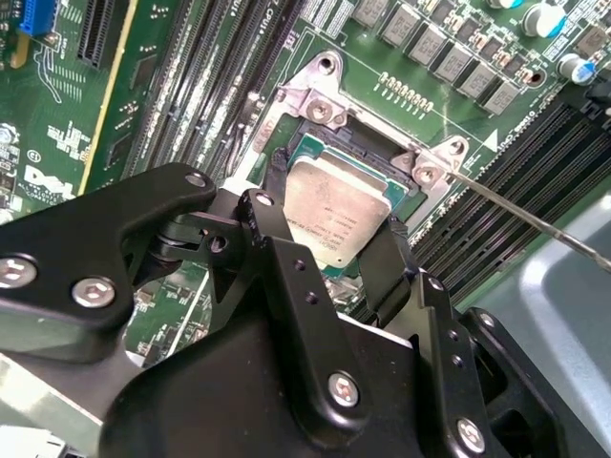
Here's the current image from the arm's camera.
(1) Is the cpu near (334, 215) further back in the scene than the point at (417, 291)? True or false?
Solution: true
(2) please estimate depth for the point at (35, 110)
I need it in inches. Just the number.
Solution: 5.4
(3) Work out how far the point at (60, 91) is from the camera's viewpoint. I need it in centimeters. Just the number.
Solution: 13.4
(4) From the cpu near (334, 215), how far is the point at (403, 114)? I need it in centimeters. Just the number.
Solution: 4.4
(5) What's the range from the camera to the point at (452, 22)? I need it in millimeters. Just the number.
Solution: 115
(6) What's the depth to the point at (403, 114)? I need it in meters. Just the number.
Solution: 0.132
